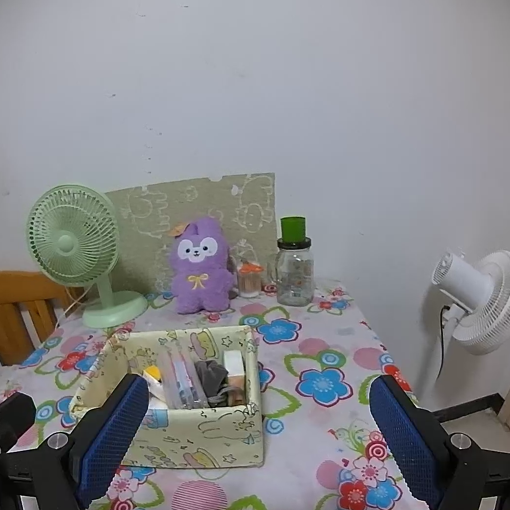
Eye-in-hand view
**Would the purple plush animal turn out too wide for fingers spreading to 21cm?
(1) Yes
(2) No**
2

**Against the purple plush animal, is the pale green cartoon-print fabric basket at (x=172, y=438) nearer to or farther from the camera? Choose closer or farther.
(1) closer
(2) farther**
1

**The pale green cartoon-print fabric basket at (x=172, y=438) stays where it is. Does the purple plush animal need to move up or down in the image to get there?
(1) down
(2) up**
1

